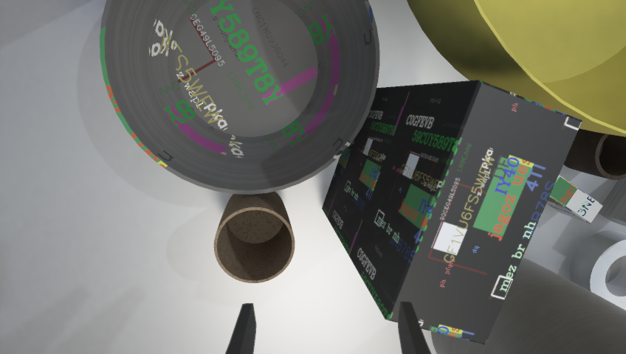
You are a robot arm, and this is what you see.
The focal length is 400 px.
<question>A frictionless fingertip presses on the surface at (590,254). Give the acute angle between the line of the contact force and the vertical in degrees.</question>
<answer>90</answer>
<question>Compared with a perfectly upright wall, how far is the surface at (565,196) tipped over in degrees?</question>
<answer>90</answer>
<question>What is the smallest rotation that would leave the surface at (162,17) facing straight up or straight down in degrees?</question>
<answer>58</answer>
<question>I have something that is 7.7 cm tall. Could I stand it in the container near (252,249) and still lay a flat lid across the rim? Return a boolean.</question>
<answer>false</answer>
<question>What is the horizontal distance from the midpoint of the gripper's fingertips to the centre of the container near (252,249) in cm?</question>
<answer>3.0</answer>
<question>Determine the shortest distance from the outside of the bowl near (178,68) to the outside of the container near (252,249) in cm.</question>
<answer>0.4</answer>
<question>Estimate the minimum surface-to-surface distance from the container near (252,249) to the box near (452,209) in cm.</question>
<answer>2.3</answer>
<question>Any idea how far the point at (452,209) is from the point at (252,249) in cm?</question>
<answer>14.9</answer>
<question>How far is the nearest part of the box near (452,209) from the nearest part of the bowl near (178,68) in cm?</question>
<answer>0.5</answer>
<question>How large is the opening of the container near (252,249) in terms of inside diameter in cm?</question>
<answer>3.8</answer>
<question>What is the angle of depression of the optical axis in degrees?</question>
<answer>76</answer>
